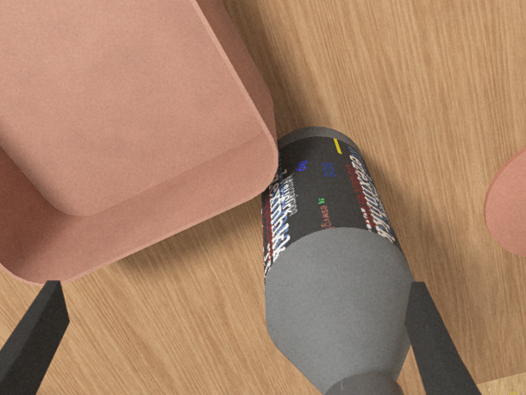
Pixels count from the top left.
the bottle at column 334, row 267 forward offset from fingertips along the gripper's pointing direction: 4.3 centimetres
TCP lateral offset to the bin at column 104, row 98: 8.8 centimetres left
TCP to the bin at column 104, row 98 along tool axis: 16.9 centimetres
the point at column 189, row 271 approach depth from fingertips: 17.1 centimetres
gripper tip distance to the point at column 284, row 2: 18.5 centimetres
